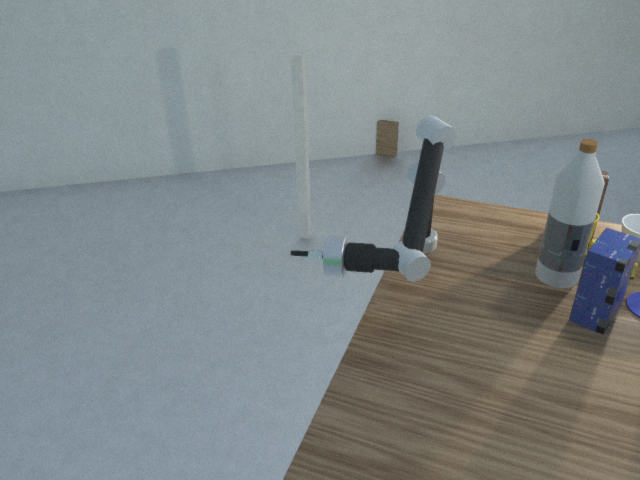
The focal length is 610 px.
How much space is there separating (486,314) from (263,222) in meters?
2.159

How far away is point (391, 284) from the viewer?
4.278 ft

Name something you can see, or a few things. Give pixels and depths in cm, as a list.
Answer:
- bottle [570, 218]: 119.4 cm

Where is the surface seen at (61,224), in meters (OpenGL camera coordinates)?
(-1.384, 0.083, -3.290)

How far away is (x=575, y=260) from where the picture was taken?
1.246 meters

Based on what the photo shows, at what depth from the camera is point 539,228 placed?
147.4 centimetres

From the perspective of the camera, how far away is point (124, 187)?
142.52 inches

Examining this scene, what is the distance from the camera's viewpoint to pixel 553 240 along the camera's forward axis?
1.239 metres

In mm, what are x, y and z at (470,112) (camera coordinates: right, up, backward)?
(954, 808, -3893)

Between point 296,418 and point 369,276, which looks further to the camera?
point 369,276

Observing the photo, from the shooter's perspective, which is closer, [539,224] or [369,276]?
[539,224]

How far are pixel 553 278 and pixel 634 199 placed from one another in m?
2.483

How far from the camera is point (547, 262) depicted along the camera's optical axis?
1271mm

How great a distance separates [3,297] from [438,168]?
230.7 cm

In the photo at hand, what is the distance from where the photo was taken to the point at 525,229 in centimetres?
147.1

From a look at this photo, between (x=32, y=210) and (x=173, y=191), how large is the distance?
77.2 centimetres

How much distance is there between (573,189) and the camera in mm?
1162

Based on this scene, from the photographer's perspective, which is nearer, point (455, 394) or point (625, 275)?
point (455, 394)
